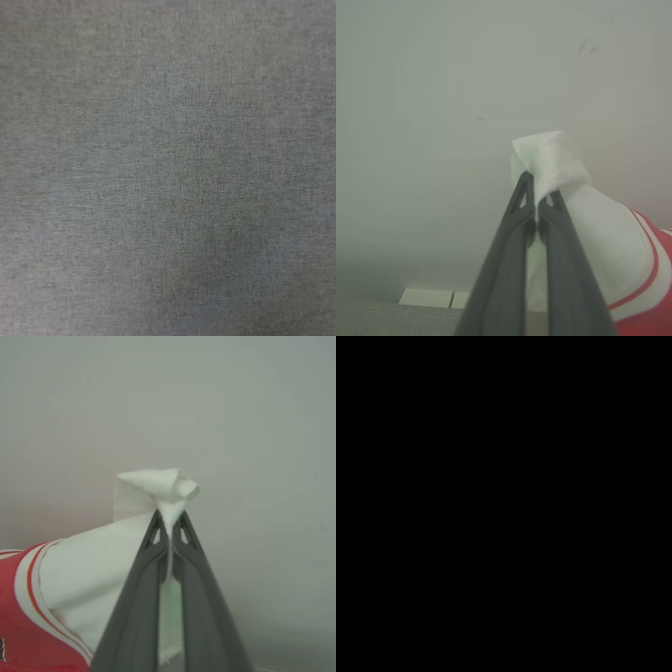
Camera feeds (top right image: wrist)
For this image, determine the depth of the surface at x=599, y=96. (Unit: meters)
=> 0.241
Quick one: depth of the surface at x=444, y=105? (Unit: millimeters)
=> 278
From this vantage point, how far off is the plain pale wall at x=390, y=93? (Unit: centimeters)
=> 28.2
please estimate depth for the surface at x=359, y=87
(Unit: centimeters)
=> 28.5
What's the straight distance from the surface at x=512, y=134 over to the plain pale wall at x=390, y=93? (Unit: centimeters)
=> 14.5
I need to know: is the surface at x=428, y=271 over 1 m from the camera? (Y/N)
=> N
